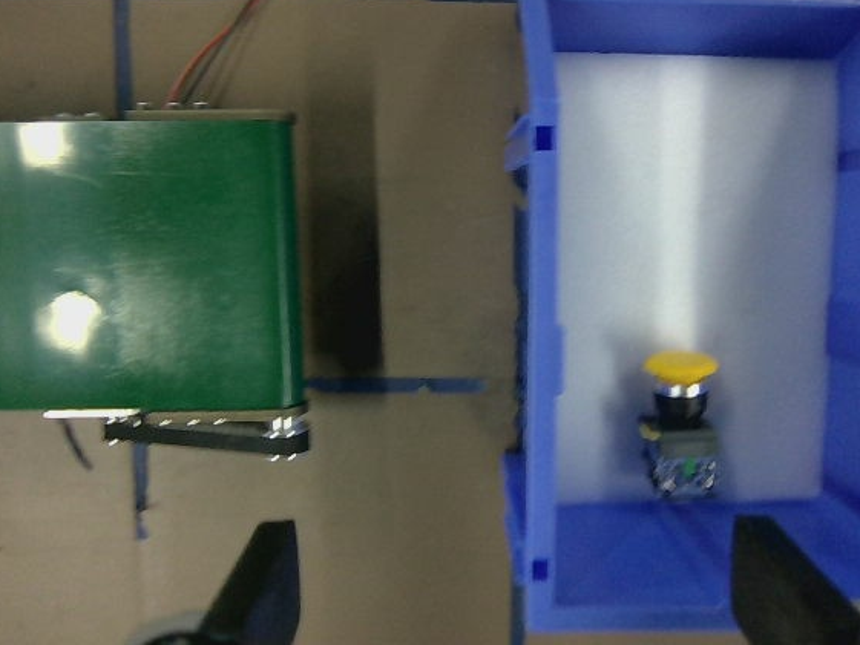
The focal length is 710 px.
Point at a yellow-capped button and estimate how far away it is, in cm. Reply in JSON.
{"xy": [675, 368], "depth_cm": 38.6}
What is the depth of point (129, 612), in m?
0.462
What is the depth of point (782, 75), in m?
0.401
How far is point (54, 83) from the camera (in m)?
0.426
